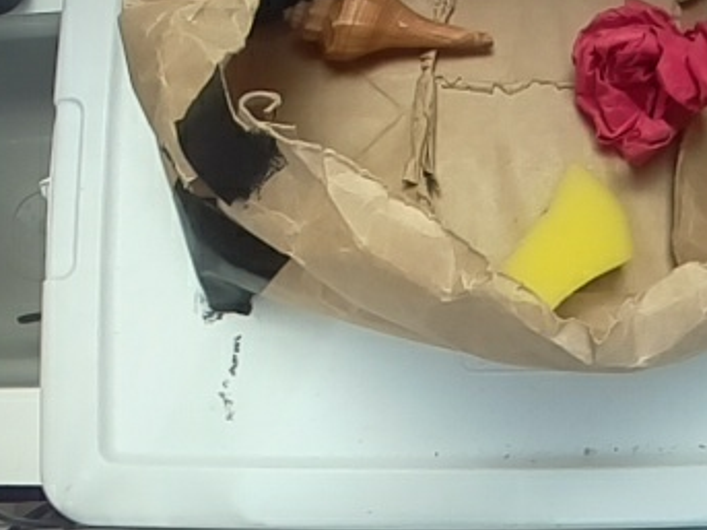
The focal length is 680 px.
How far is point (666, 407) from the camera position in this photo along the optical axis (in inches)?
10.72

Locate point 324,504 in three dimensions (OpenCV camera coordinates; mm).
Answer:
(-13, 100, 279)

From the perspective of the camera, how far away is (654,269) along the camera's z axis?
27.9cm

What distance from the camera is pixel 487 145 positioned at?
297mm

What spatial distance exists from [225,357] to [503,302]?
0.546 feet

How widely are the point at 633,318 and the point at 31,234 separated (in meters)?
0.33

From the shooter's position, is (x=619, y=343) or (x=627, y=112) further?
(x=627, y=112)

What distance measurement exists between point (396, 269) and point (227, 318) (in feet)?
0.47

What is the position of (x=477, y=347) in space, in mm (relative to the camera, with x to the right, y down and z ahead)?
(32, 21, 175)

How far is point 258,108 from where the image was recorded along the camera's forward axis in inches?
7.05

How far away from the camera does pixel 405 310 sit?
7.16 inches

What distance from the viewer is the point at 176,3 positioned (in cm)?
22.1

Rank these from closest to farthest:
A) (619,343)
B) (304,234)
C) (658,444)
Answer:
(619,343), (304,234), (658,444)

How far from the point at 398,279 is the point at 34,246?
279 millimetres

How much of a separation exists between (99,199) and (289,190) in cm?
16.6

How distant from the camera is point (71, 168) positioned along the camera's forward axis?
0.32m

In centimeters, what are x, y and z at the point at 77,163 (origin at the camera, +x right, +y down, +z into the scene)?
(-12.5, -4.6, 31.9)

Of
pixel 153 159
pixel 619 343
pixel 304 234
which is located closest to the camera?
pixel 619 343

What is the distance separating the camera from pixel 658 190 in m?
0.28

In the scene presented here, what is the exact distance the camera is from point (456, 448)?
10.94 inches

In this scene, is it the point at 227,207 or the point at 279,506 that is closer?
the point at 227,207

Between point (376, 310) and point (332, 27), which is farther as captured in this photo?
point (332, 27)

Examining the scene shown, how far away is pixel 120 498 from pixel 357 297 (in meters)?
0.17
